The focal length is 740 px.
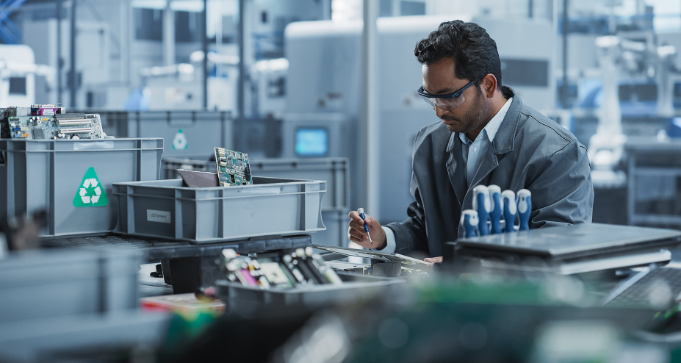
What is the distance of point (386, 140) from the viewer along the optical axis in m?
6.67

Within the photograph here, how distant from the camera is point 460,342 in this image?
2.45ft

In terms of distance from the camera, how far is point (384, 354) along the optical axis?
0.73 m

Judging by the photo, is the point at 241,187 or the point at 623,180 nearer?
the point at 241,187

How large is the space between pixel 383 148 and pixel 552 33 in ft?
5.78

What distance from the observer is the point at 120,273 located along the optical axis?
98cm

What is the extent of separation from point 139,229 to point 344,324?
3.71 feet

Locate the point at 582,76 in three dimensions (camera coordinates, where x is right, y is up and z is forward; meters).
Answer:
(1.98, 0.85, 6.00)

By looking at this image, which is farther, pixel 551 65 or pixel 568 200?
pixel 551 65

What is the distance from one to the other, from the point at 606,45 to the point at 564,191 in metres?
4.35

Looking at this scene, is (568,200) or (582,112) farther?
(582,112)

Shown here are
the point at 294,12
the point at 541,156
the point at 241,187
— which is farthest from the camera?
the point at 294,12

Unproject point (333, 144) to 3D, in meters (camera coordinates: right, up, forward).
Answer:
(-0.06, 0.33, 6.47)

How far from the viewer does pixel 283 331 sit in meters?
0.80

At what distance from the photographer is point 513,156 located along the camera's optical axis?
84.0 inches

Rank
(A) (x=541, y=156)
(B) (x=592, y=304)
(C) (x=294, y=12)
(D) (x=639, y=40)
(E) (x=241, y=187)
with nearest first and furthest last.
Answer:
(B) (x=592, y=304)
(E) (x=241, y=187)
(A) (x=541, y=156)
(D) (x=639, y=40)
(C) (x=294, y=12)

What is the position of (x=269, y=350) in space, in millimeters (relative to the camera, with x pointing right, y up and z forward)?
(-74, -179, 777)

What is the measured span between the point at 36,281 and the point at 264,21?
7.06m

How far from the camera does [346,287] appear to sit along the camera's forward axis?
1.34 metres

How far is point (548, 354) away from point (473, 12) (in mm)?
6436

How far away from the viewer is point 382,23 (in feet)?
21.8

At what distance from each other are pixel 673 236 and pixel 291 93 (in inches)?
227

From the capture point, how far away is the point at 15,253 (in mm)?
1052
